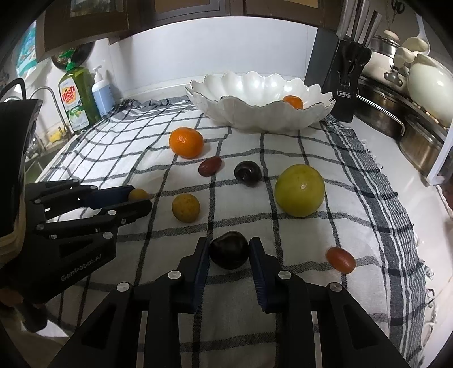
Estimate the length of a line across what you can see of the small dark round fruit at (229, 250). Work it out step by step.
True size ≈ 2.6 cm
Edge pixels: (221, 235), (238, 267)
Apparent size = √((238 − 221)² + (267 − 235)²) = 36 px
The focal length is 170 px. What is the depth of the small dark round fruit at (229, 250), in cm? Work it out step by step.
Distance from the camera = focal length × true size / apparent size = 170 × 2.6 / 36 = 12.3 cm
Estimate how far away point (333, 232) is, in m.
0.143
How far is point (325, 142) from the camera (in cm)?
25.2
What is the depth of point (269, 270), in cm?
7.9
